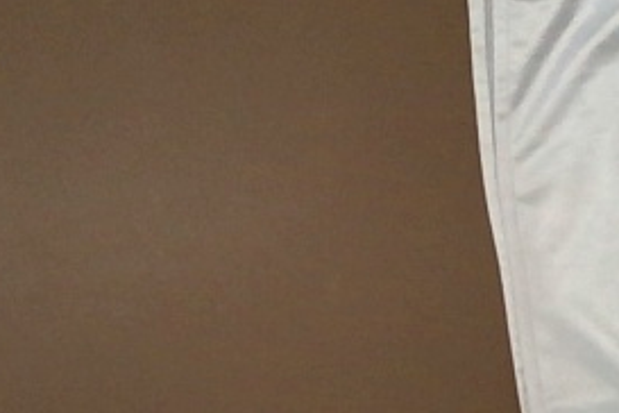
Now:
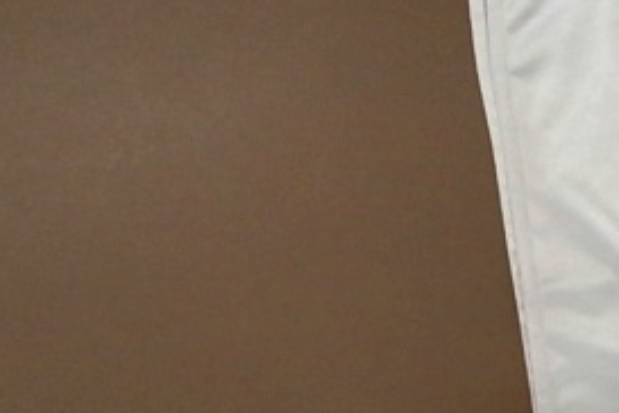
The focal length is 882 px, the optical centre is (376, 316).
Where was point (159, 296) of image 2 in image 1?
[175, 405]
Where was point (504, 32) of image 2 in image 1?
[511, 162]
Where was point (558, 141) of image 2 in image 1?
[563, 264]
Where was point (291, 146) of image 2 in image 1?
[307, 264]
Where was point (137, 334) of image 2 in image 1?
out of view
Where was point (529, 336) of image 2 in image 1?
out of view
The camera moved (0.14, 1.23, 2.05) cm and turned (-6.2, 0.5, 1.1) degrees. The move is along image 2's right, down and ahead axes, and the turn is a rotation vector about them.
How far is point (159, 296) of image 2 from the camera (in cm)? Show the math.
Same point in image 1: (175, 405)
Lens distortion: small
Without the rotation = (175, 405) rotated by (6.2, -0.5, -1.1) degrees = (169, 313)
Disparity in y = 313 - 296 = 17 px
Pixels from centre = 313 - 316 = -3 px
Depth = (focal length · move down - pixels from centre · move ahead) / disparity = (882 · 1.23 - (-3) · 2.05) / 17 = (1084.86 - (-6.15)) / 17 = 1091.01 / 17 = 64.2 cm
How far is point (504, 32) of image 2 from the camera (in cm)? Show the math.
Same point in image 1: (511, 162)
Lens distortion: small
Without the rotation = (511, 162) rotated by (6.2, -0.5, -1.1) degrees = (502, 59)
Disparity in y = 59 - 32 = 27 px
Pixels from centre = 59 - 316 = -257 px
Depth = (focal length · move down - pixels from centre · move ahead) / disparity = (882 · 1.23 - (-257) · 2.05) / 27 = (1084.86 - (-526.85)) / 27 = 1611.71 / 27 = 59.7 cm
